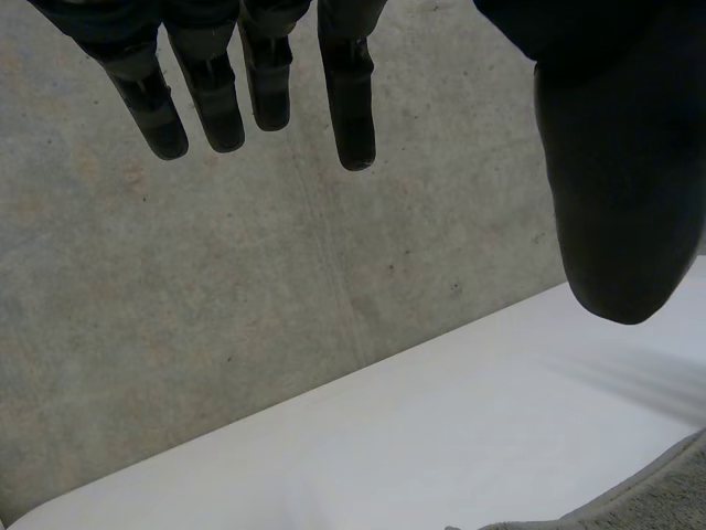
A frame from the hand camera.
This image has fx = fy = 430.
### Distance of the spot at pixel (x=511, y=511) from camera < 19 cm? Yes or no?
No.

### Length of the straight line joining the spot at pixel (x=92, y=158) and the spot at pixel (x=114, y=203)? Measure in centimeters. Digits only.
6.9

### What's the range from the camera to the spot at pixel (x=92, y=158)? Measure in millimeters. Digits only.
615

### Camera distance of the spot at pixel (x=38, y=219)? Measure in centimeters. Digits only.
60.0

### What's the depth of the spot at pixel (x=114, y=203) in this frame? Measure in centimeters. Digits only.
62.8

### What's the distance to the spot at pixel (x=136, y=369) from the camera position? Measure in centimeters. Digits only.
65.4

